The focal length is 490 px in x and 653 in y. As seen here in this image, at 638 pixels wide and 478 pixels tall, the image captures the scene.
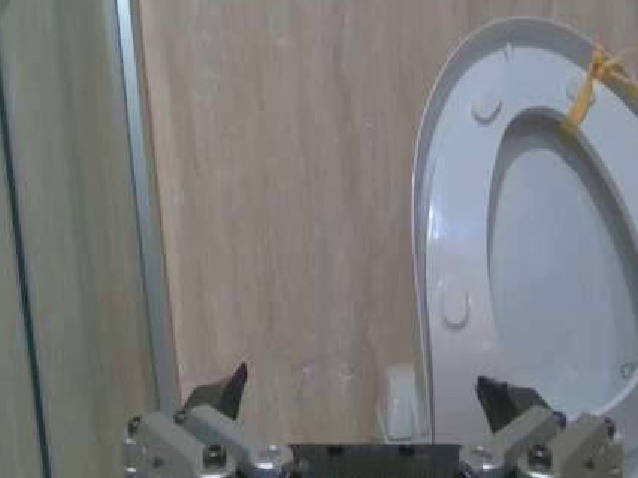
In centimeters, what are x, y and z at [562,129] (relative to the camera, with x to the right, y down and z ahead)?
(32.1, -10.8, 62.1)

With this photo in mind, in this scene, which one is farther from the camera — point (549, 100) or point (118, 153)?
point (118, 153)

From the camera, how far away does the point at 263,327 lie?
0.914m

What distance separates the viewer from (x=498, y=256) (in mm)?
632

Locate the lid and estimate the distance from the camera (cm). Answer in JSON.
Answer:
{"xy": [564, 260], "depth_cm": 63.2}

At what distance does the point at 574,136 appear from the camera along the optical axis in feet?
2.010

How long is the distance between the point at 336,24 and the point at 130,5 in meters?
0.360

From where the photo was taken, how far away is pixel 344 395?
0.922 metres

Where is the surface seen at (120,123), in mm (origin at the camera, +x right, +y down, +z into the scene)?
(-343, -150, 859)

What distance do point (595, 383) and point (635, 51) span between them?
545 mm

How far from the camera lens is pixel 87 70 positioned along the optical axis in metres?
0.851

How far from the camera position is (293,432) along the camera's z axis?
919 millimetres

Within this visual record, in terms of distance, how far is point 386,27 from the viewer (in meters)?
0.887

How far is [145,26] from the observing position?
0.897 metres

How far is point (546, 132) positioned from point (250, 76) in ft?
1.690

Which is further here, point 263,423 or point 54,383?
point 263,423

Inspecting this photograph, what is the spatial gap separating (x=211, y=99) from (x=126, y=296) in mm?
301
